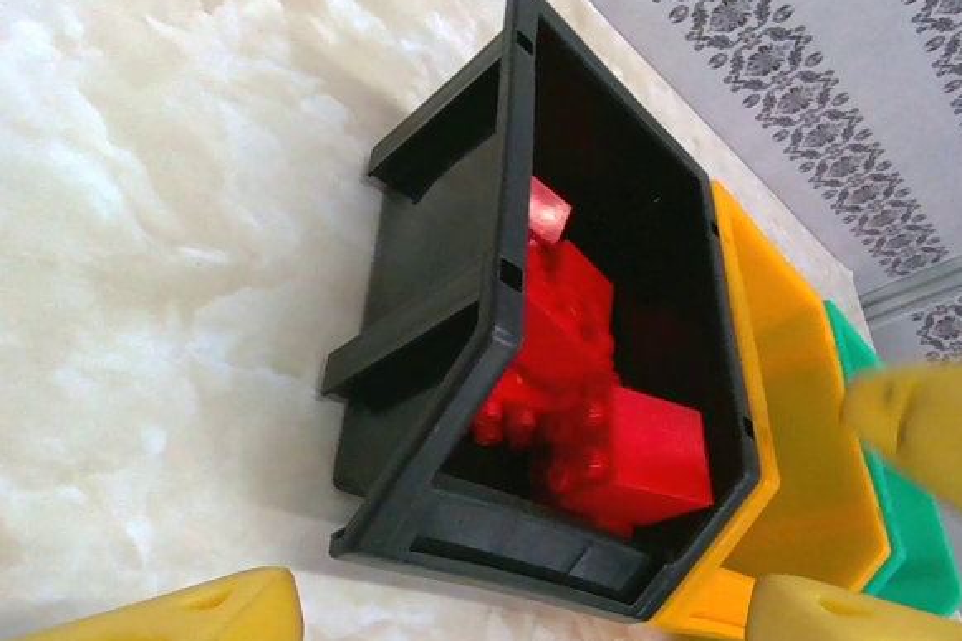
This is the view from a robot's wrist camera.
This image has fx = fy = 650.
Q1. To hide the part of the orange-yellow plastic bin at (818, 527), which half of the photo should you cover, the left or right?
A1. right

Q2. In which direction, right or left, would the orange-yellow plastic bin at (818, 527) travel across the frame if it were brought toward the middle?
A2. left

